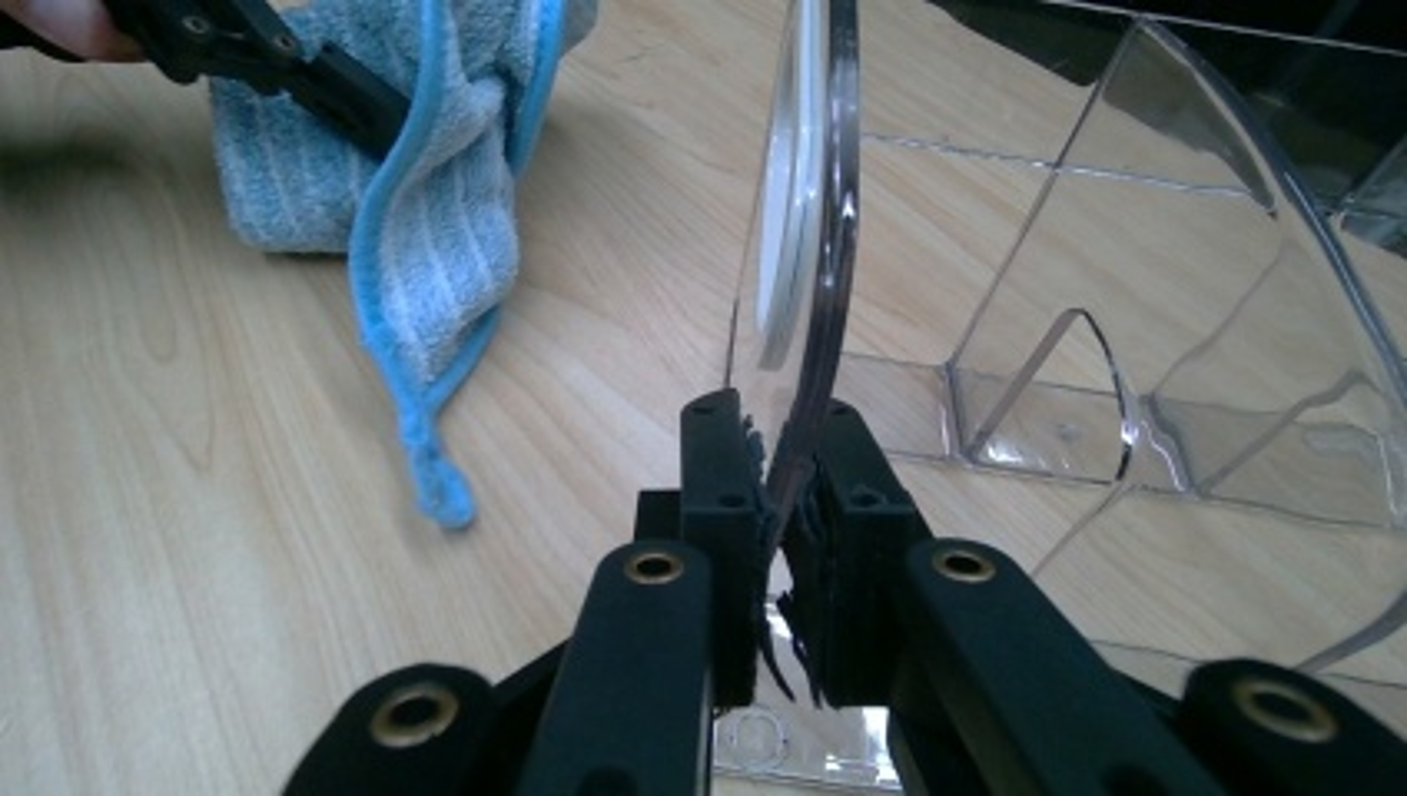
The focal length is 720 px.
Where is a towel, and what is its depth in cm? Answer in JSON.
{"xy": [413, 210], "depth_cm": 22.1}
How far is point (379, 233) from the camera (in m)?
0.213
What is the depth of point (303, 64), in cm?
22.7
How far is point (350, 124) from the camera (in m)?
0.240
